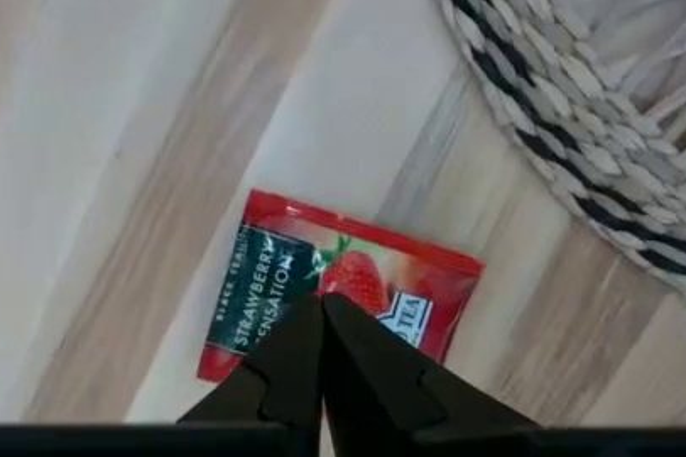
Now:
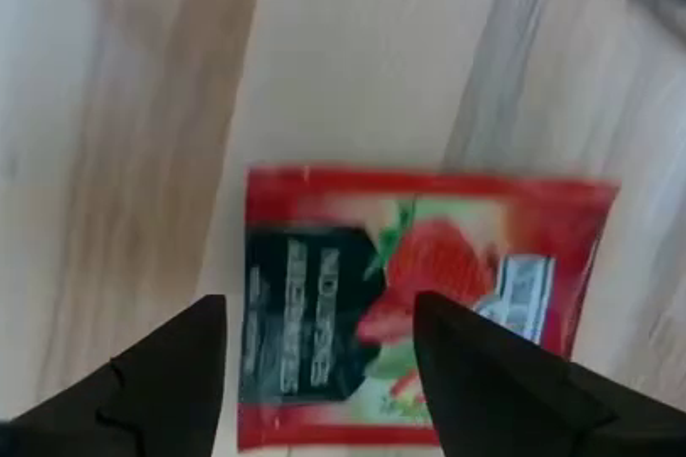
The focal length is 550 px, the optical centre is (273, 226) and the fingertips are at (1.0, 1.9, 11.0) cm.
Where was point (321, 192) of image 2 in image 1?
[293, 217]
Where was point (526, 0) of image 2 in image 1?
[444, 131]
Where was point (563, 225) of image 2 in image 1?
[442, 283]
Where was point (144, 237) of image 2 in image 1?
[181, 214]
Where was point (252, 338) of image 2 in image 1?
[226, 297]
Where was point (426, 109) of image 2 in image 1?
[369, 180]
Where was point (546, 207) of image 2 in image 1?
[433, 267]
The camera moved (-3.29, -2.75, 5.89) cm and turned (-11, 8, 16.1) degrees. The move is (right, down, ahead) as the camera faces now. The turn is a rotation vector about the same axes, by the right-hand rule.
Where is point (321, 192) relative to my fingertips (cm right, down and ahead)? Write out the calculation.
In image 1: (293, 217)
Lens distortion: small
Corrected for the turn = (293, 217) rotated by (11, -8, -16.1) degrees = (198, 116)
Disparity in x = 198 − 321 = -123 px
Pixels from centre = 198 − 273 = -75 px
Depth = (focal length × move right − pixels from centre × move ahead) / disparity = (550 × (-3.29) − (-75) × 5.89) / (-123) = (-1809.5 − (-441.75)) / (-123) = -1367.75 / (-123) = 11.1 cm
Right of the camera = (x − centre x) × depth / focal length = (321 − 273) × 11.1 / 550 = 1.0 cm
Down from the camera = (y − centre y) × depth / focal length = (192 − 226) × 11.1 / 550 = -0.7 cm
From the fingertips = (right, down, depth) − fingertips = (1.0, -0.7, 11.1) − (1.0, 1.9, 11.0) = (0.0, -2.6, 0.1) cm
Between the fingers? no
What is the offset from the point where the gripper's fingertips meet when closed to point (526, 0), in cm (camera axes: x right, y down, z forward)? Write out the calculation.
In image 1: (444, 131)
Lens distortion: small
Corrected for the turn = (444, 131) rotated by (11, -8, -16.1) degrees = (323, -12)
Disparity in x = 323 − 526 = -203 px
Pixels from centre = 323 − 273 = 50 px
Depth = (focal length × move right − pixels from centre × move ahead) / disparity = (550 × (-3.29) − 50 × 5.89) / (-203) = (-1809.5 − 294.5) / (-203) = -2104 / (-203) = 10.4 cm
Right of the camera = (x − centre x) × depth / focal length = (526 − 273) × 10.4 / 550 = 4.8 cm
Down from the camera = (y − centre y) × depth / focal length = (0 − 226) × 10.4 / 550 = -4.3 cm
From the fingertips = (right, down, depth) − fingertips = (4.8, -4.3, 10.4) − (1.0, 1.9, 11.0) = (3.8, -6.2, -0.6) cm
Between the fingers? no
